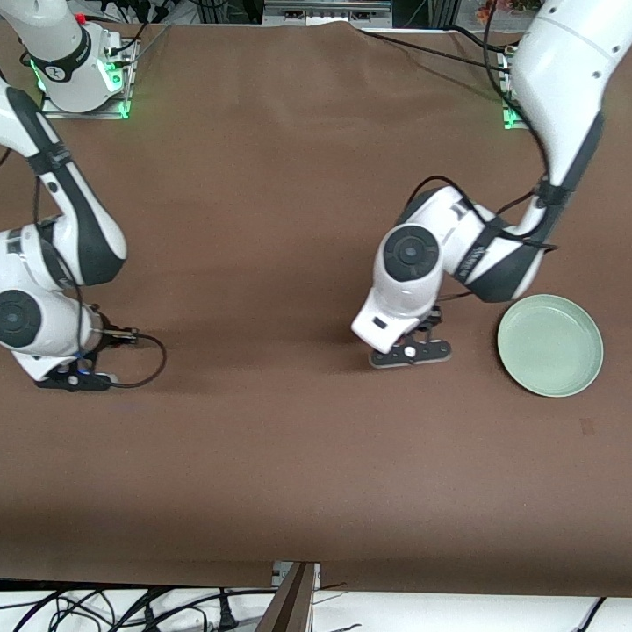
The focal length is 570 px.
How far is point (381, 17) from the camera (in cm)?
218.5
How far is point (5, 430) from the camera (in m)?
1.04
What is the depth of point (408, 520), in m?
0.99
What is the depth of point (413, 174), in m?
1.21
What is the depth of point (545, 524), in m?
0.99
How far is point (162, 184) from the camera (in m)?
1.20
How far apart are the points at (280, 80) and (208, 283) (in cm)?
49.8
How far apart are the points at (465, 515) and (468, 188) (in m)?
0.65
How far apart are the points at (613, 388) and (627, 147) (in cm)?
53.4
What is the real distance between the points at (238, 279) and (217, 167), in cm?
26.3
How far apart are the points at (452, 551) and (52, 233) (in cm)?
79.9
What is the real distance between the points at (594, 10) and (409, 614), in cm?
89.7
